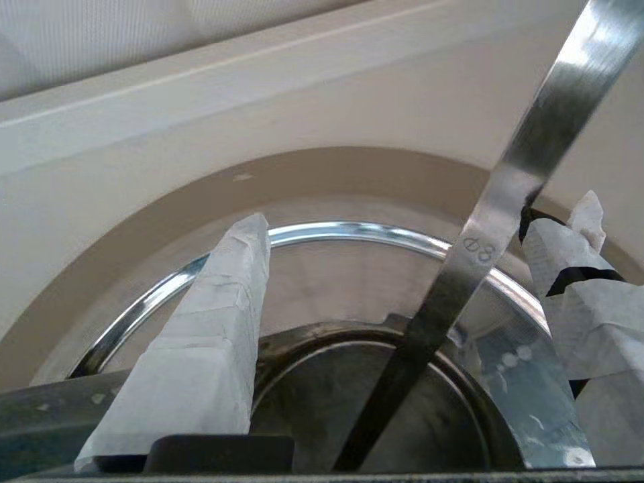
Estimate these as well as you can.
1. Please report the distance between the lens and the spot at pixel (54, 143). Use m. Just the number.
0.219
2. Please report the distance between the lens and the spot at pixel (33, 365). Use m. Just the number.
0.181
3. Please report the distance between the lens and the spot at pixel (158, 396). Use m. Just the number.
0.068
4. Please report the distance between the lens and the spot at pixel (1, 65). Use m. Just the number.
0.210
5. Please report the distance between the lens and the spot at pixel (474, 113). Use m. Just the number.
0.204
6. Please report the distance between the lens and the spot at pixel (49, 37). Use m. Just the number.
0.205
